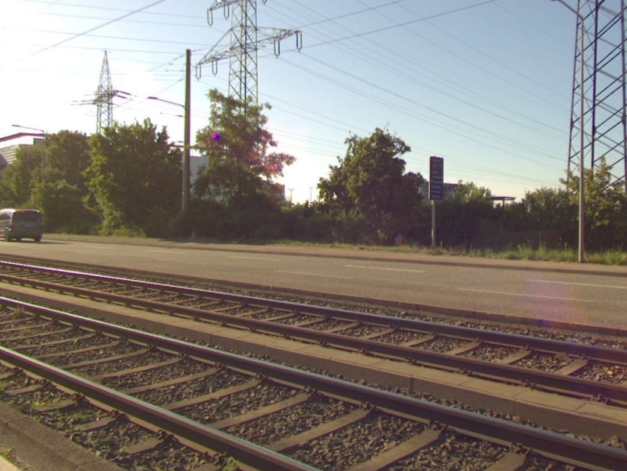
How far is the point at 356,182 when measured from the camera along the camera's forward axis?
90.3ft

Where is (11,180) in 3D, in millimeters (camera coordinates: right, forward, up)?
(-36316, 73708, 6484)

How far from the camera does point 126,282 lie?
13797 mm

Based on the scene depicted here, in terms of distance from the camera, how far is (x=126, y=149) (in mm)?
41194

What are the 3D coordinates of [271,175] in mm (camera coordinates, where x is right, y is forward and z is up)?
(-2711, 39090, 3836)

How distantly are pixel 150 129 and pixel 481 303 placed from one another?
35.5m

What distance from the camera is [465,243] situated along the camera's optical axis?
2632cm

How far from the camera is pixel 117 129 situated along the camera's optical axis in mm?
40511

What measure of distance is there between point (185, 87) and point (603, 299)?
31.0m

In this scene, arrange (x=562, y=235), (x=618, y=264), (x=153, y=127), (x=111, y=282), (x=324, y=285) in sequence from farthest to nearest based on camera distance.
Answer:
(x=153, y=127) > (x=562, y=235) > (x=618, y=264) > (x=111, y=282) > (x=324, y=285)

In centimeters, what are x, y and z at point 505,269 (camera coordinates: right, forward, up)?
(601, 1866, -103)

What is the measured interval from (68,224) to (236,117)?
20.9m

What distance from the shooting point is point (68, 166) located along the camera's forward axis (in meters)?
65.1

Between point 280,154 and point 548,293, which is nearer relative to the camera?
point 548,293

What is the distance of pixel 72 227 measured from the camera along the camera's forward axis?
47.1 m

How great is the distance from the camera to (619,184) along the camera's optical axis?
22883mm

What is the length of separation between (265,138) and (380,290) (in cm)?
2536

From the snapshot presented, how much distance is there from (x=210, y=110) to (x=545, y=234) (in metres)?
21.4

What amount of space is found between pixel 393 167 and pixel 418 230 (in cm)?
310

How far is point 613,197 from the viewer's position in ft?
74.4

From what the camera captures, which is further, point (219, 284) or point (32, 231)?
point (32, 231)

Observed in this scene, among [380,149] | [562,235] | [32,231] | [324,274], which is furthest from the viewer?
[32,231]

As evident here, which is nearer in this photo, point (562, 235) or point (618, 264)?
point (618, 264)
